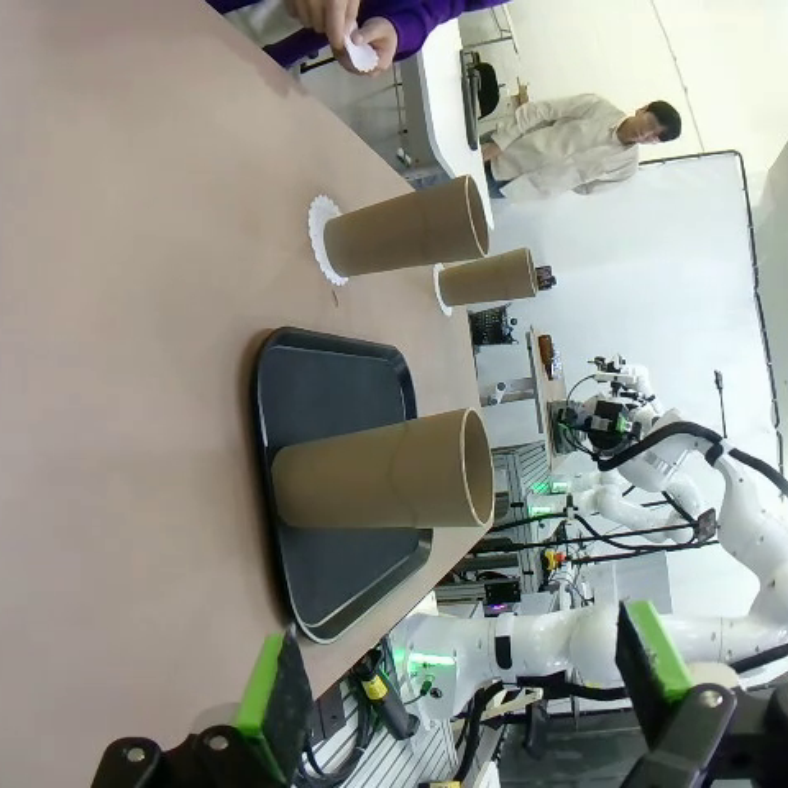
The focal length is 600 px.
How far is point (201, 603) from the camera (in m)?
0.336
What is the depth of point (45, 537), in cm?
23.0
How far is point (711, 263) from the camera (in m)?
3.326
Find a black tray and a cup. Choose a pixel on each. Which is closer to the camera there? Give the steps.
Black tray: at (319, 384), depth ≈ 53.5 cm
Cup: at (417, 471), depth ≈ 38.5 cm
Comparison: 38.5 < 53.5
Answer: cup
